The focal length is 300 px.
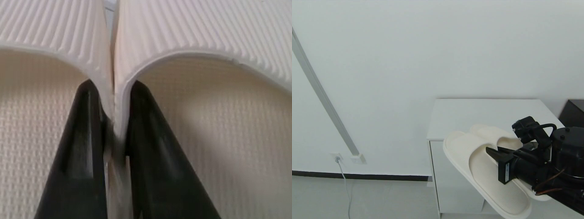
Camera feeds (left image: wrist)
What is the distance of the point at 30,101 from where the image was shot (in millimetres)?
193

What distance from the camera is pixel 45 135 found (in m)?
0.19

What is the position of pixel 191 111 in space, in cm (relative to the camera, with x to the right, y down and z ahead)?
(2.4, 0.1, 17.5)

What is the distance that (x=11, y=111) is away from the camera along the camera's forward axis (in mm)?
188

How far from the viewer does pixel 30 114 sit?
0.626 ft

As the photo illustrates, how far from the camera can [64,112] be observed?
7.74 inches

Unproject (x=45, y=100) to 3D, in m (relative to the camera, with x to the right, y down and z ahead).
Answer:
(-0.069, -0.006, 0.196)

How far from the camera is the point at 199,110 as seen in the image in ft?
0.57

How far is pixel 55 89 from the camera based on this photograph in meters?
0.20

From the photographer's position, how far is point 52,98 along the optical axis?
197 mm

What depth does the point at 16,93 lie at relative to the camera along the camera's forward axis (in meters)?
0.19
